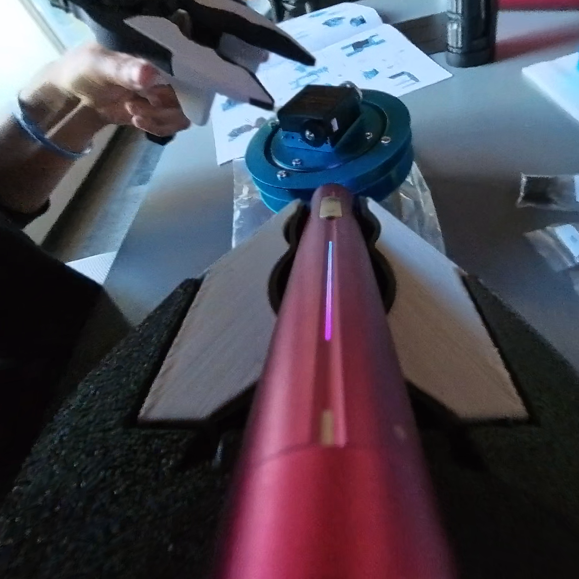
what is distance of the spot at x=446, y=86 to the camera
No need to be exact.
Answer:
14 inches
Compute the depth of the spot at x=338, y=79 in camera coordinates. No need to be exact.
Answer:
17 inches
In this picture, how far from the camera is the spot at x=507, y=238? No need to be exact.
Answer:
9 inches
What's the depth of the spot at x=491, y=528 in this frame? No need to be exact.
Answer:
2 inches
